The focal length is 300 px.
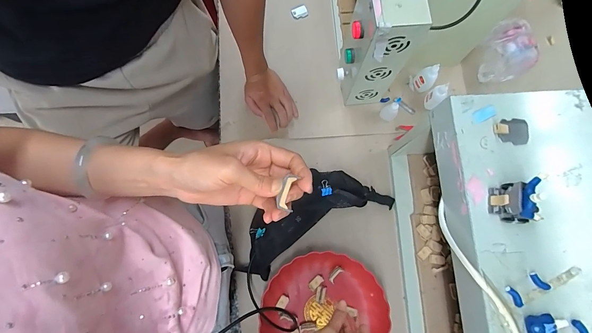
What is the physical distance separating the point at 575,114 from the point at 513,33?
0.455m

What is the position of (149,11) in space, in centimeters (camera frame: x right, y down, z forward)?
(-21.4, -22.6, 43.2)

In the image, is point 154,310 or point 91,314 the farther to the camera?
point 154,310

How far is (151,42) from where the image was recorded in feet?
1.736

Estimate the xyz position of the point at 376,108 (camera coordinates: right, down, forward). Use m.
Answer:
(0.194, -0.138, 0.710)

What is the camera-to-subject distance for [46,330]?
0.186 meters

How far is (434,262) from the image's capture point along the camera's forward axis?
2.018ft

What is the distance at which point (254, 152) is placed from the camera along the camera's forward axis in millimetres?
284

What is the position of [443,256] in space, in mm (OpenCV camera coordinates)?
(307, 188, 617)

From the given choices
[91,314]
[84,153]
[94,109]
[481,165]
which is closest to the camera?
[91,314]

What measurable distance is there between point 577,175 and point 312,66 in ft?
1.832

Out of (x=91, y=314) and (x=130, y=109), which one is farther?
(x=130, y=109)

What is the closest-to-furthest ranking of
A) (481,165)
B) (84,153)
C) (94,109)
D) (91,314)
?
(91,314), (84,153), (481,165), (94,109)

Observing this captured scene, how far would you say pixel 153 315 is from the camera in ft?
1.011

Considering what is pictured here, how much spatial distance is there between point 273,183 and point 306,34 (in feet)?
2.058

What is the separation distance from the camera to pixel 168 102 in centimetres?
69.4

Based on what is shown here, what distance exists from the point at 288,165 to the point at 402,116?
0.501m

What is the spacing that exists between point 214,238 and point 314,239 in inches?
10.75

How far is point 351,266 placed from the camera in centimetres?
61.9

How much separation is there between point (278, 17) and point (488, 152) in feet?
2.093

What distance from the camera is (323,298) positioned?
23.94 inches

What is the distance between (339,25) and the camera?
0.747m

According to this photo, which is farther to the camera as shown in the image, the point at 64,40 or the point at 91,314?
the point at 64,40
